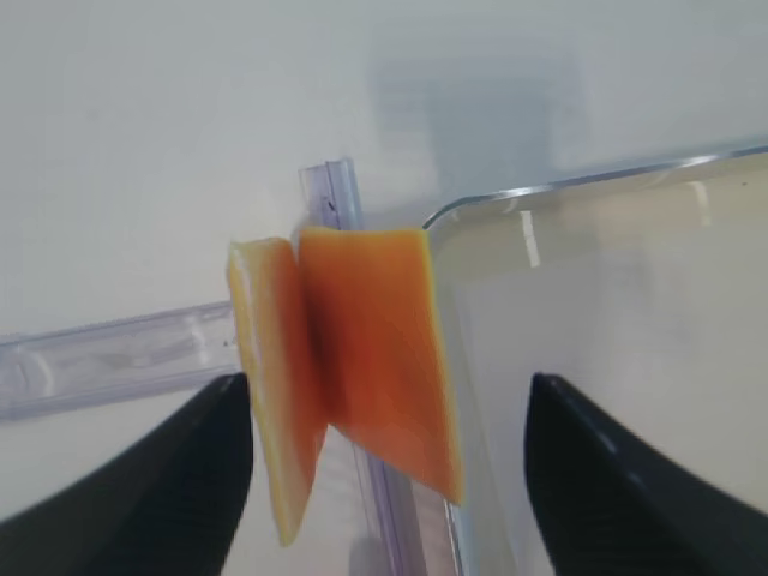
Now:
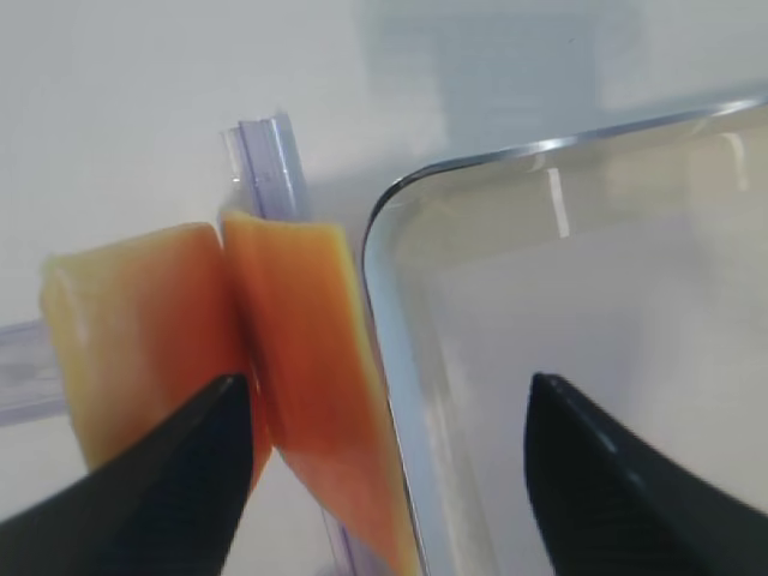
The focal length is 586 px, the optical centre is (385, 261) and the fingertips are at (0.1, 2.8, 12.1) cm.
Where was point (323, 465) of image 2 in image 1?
[388, 429]
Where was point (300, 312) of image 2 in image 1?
[381, 299]
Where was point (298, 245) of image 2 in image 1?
[385, 246]
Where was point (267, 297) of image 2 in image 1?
[349, 292]
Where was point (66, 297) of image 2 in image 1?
[241, 271]
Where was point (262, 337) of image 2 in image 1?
[335, 328]
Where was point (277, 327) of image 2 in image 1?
[355, 315]
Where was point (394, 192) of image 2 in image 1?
[436, 217]
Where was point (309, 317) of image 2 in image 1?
[389, 303]
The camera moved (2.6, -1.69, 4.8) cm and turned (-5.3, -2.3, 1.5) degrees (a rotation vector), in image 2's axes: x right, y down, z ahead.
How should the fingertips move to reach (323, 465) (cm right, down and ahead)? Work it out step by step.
In image 1: (388, 429)
Lens distortion: small
With the camera's turn undone = (388, 429) rotated by (5.3, 2.3, -1.5) degrees = (415, 371)
Shift in y = 371 − 465 = -94 px
Pixels from centre = 371 − 261 = 110 px
Depth = (focal length × move down − pixels from centre × move ahead) ÷ shift = (586 × (-1.69) − 110 × 4.8) ÷ (-94) = (-990.34 − 528) ÷ (-94) = -1518.34 ÷ (-94) = 16.2 cm
Right of the camera = (x − centre x) × depth ÷ focal length = (323 − 385) × 16.2 ÷ 586 = -1.7 cm
Down from the camera = (y − centre y) × depth ÷ focal length = (465 − 261) × 16.2 ÷ 586 = 5.6 cm
From the fingertips = (right, down, depth) − fingertips = (-1.7, 5.6, 16.2) − (0.1, 2.8, 12.1) = (-1.8, 2.8, 4.1) cm
Between the fingers? no
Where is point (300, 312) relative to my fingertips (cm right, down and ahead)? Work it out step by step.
In image 1: (381, 299)
Lens distortion: small
With the camera's turn undone = (381, 299) rotated by (5.3, 2.3, -1.5) degrees = (405, 245)
Shift in x = 405 − 300 = 105 px
Pixels from centre = 405 − 385 = 20 px
Depth = (focal length × move right − pixels from centre × move ahead) ÷ shift = (586 × 2.6 − 20 × 4.8) ÷ 105 = (1523.6 − 96) ÷ 105 = 1427.6 ÷ 105 = 13.6 cm
Right of the camera = (x − centre x) × depth ÷ focal length = (300 − 385) × 13.6 ÷ 586 = -2.0 cm
Down from the camera = (y − centre y) × depth ÷ focal length = (312 − 261) × 13.6 ÷ 586 = 1.2 cm
From the fingertips = (right, down, depth) − fingertips = (-2.0, 1.2, 13.6) − (0.1, 2.8, 12.1) = (-2.1, -1.6, 1.5) cm
Between the fingers? no
